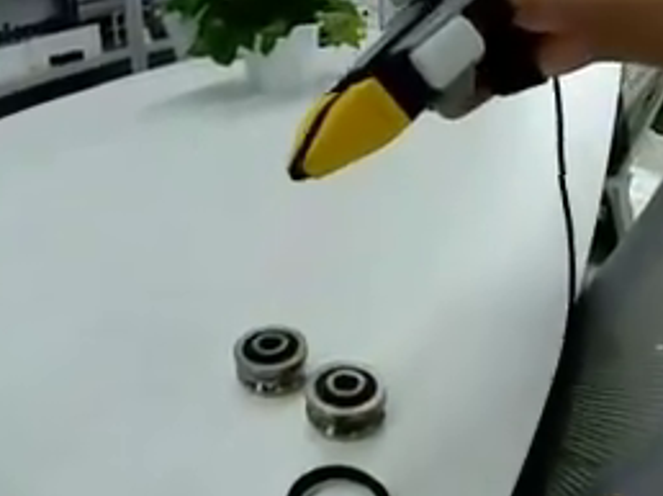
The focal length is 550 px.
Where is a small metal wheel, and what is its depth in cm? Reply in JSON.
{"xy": [271, 358], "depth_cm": 29.3}
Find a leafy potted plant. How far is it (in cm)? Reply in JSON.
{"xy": [263, 6], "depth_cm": 87.9}
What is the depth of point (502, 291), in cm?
37.6
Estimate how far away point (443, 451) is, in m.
0.254
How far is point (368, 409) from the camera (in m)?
0.258
